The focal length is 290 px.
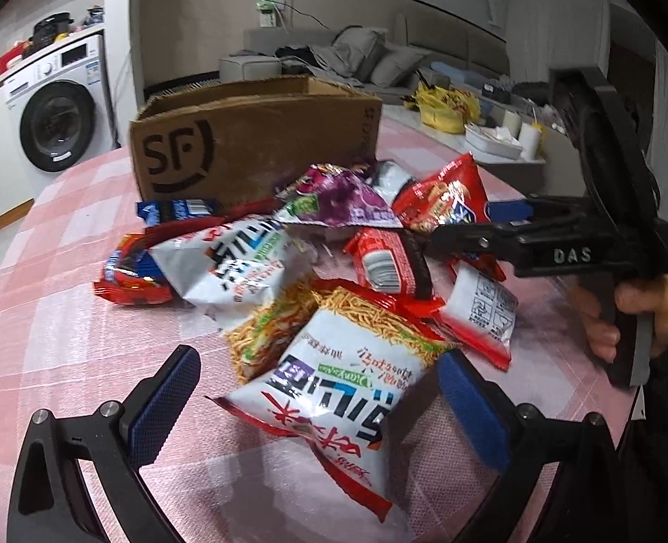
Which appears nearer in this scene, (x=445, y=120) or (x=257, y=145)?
(x=257, y=145)

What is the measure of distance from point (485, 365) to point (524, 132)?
140.7 centimetres

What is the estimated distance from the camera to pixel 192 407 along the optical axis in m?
0.175

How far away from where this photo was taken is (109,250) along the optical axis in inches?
10.77

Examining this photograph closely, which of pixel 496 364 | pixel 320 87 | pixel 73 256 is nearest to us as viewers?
pixel 496 364

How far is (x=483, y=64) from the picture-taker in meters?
2.940

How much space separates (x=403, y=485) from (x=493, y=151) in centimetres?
123.3

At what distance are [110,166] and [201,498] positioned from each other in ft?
2.064

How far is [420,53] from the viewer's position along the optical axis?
76.89 inches

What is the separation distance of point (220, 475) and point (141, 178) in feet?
0.876

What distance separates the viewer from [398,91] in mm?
1960

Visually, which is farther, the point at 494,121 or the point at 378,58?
the point at 378,58

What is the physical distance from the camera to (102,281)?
204 millimetres

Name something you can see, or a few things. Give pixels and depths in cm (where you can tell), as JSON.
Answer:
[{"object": "blue packet", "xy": [177, 209], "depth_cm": 24.1}, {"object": "pink checked table", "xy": [61, 327]}, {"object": "open SF cardboard box", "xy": [251, 136], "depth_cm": 26.6}]

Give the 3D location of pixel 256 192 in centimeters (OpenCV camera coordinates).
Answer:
(-8.3, -8.6, 29.7)

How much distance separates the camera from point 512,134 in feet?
3.974

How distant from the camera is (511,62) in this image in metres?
2.990

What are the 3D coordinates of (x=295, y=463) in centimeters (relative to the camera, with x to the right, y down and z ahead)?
(-2.4, 12.8, 15.9)
